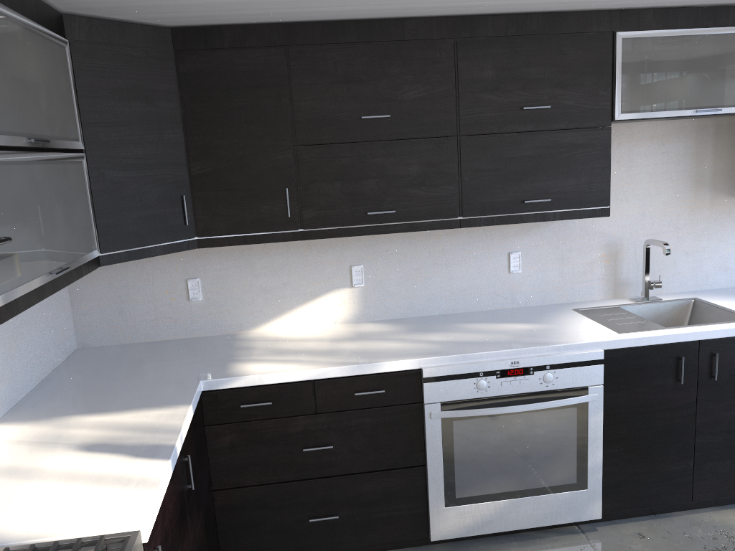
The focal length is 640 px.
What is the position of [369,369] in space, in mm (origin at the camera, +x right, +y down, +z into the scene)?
(7, 346, 2608)

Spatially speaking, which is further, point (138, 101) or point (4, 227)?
point (138, 101)

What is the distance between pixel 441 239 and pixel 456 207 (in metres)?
0.38

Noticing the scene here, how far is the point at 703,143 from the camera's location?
10.9ft

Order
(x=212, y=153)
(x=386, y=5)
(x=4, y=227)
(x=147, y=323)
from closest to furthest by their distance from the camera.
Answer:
(x=4, y=227), (x=386, y=5), (x=212, y=153), (x=147, y=323)

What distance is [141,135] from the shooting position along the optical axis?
2.51 meters

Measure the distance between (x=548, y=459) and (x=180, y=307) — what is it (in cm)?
186

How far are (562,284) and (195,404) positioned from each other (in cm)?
200

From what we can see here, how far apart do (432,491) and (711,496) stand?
4.37 feet

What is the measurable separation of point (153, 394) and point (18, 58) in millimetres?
1230

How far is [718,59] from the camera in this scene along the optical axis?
288 cm

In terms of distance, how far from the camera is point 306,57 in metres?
2.66

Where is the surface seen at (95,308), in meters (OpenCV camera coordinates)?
(-1.32, 0.11, 3.08)

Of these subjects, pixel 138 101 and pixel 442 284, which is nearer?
pixel 138 101

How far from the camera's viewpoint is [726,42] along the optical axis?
288cm

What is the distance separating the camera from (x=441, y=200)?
285cm

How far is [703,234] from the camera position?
134 inches

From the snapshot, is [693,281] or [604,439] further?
[693,281]

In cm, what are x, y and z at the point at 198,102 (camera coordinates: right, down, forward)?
(-70, -76, 265)

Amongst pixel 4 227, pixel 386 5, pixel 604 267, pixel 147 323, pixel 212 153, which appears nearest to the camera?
pixel 4 227

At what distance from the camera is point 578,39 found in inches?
110

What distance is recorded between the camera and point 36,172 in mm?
1862

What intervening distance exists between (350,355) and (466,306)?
2.81 feet
